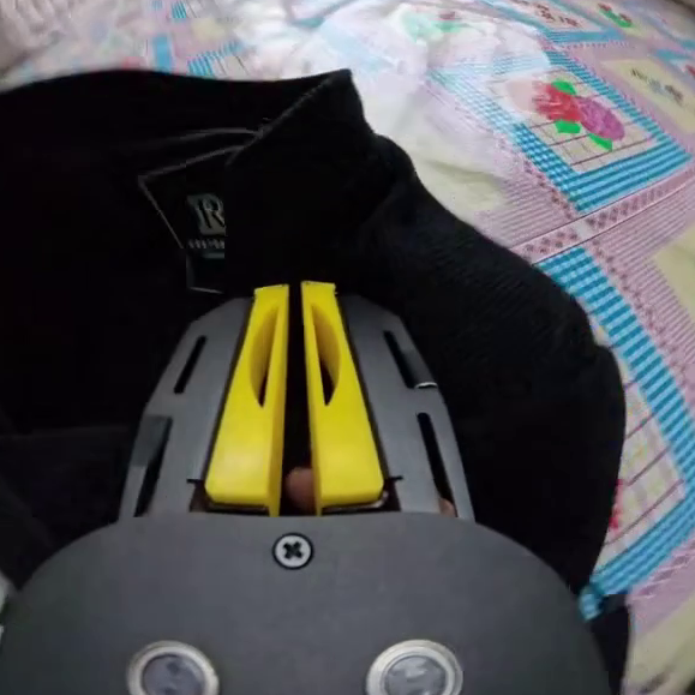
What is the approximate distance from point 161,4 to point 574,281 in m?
1.118

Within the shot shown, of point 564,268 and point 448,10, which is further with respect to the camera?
point 448,10

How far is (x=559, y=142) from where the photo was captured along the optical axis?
24.6 centimetres

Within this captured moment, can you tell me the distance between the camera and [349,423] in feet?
0.249

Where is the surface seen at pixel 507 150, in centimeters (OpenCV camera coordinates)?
(14.4, -16.3, 24.8)

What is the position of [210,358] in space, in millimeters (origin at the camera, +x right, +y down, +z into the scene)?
(-36, 3, 85)

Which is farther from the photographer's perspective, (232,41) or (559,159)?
(232,41)

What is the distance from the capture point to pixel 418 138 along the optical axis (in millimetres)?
260

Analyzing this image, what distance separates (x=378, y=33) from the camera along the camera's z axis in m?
0.329

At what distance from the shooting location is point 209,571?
45 millimetres

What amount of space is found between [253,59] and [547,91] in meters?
0.371

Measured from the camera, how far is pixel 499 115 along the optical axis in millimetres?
262

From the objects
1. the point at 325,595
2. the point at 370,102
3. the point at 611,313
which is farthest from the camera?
the point at 370,102

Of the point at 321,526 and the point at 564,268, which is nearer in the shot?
the point at 321,526

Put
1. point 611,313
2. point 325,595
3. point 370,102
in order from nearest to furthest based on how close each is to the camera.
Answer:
point 325,595, point 611,313, point 370,102

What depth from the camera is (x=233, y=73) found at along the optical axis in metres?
0.328

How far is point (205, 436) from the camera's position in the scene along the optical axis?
2.71 inches

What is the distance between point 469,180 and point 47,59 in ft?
4.514

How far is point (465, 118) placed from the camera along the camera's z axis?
0.866 feet

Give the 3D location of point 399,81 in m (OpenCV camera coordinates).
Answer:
(0.063, -0.277, 0.290)

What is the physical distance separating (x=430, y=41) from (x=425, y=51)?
30 millimetres

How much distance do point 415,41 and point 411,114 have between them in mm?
171

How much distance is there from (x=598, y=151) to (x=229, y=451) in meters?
0.372
